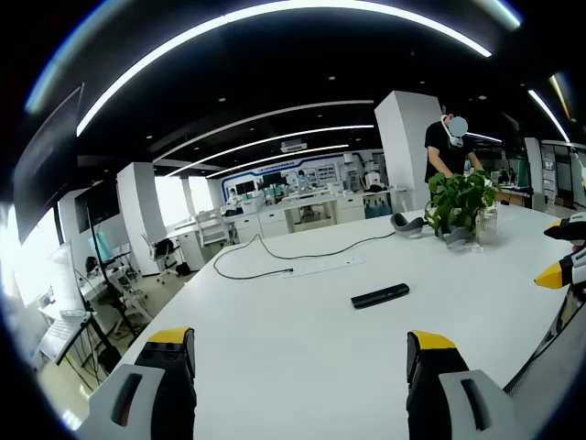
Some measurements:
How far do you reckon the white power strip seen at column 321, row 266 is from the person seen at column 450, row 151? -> 55.7 inches
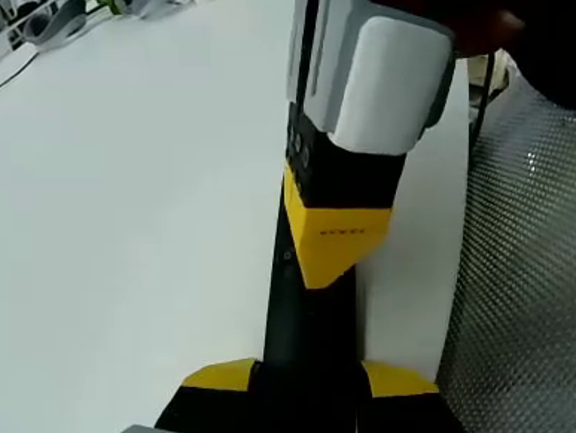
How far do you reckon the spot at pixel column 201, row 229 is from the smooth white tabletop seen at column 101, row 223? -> 2.9 inches
